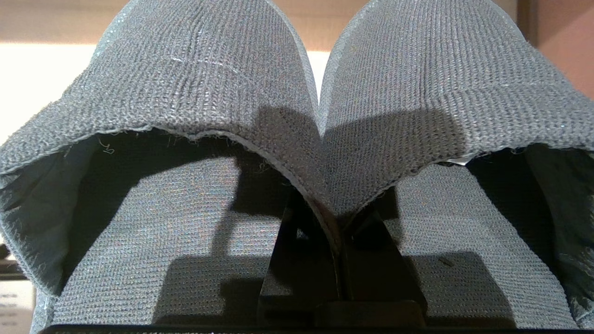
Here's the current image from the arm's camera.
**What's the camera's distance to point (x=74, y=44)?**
Depth: 566 mm.

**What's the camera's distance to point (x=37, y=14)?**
Depth: 566 mm.

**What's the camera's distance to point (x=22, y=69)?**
Depth: 564 mm.

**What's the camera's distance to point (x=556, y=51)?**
Depth: 514 mm.

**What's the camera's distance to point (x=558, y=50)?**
Depth: 511 mm.

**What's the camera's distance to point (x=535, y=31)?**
Depth: 555 mm.

